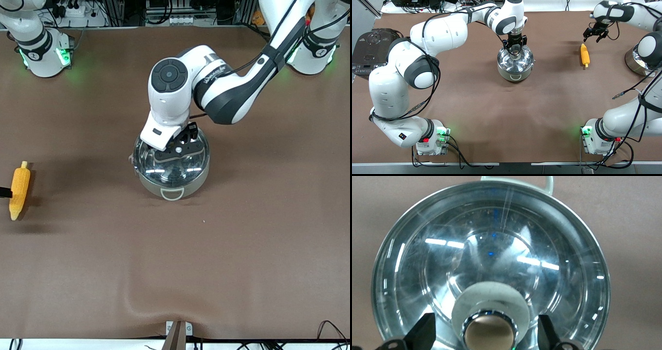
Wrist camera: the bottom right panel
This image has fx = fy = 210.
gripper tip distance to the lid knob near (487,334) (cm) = 1.3
